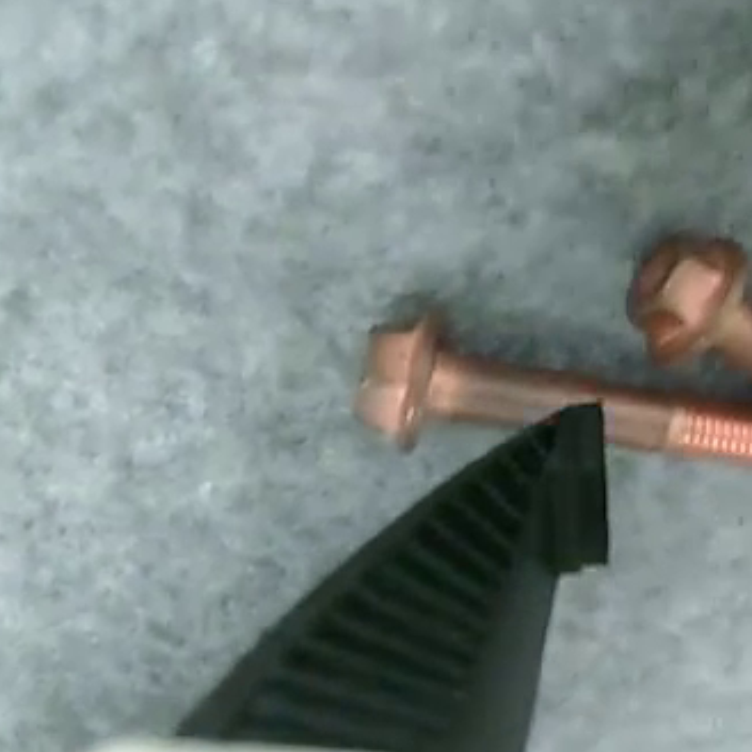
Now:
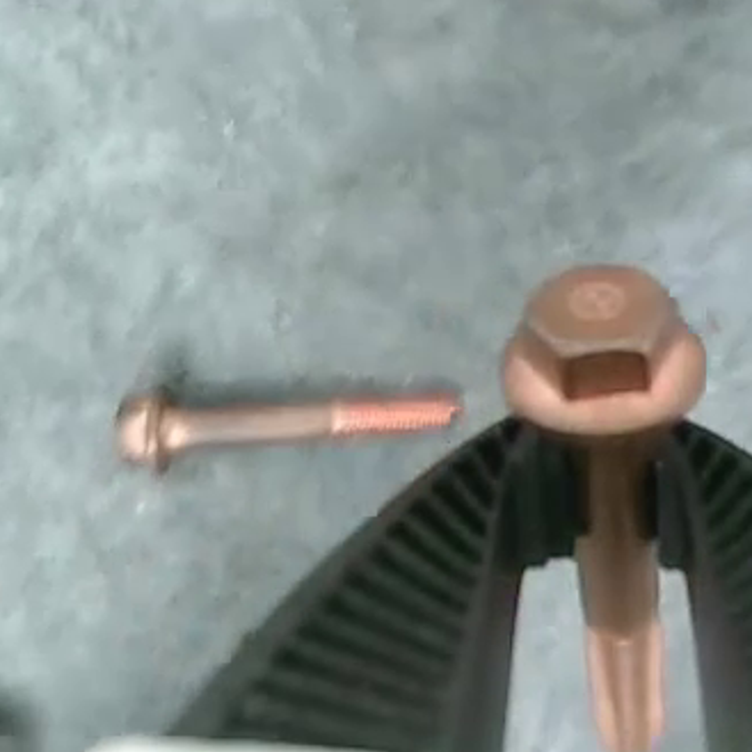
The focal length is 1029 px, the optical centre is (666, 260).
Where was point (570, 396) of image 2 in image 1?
moved
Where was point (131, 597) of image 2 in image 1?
[169, 582]
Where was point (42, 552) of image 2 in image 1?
[58, 491]
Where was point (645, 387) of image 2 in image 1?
moved
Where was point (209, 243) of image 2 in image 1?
[403, 124]
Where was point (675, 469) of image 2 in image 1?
on the gripper
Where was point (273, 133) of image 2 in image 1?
out of view
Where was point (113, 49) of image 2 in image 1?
out of view
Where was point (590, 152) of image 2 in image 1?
out of view
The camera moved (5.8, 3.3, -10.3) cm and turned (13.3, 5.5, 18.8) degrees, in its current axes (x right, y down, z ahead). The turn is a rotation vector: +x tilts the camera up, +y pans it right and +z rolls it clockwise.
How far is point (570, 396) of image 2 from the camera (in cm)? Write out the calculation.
In image 1: it moved, so can't triangulate
Depth ≈ 10.1 cm
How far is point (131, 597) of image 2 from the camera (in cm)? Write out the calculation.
In image 1: (169, 582)
Lens distortion: small
Corrected for the turn = (169, 582) rotated by (-13.3, -5.5, -18.8) degrees = (167, 1090)
Parallax in y = 1090 - 597 = 493 px
Pixels from centre = 1090 - 260 = 830 px
Depth = (focal length × move down - pixels from centre × move ahead) / parallax = (1029 × 3.3 - 830 × (-10.3)) / 493 = (3395.7 - (-8549)) / 493 = 11944.7 / 493 = 24.2 cm
